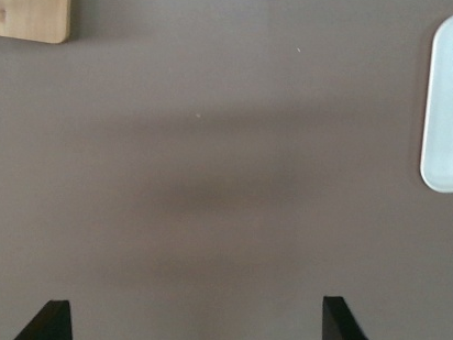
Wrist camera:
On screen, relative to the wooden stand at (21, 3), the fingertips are lower.
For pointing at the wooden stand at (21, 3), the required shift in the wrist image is up.
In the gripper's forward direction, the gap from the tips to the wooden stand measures 33.3 cm.
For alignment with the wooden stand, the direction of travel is left.
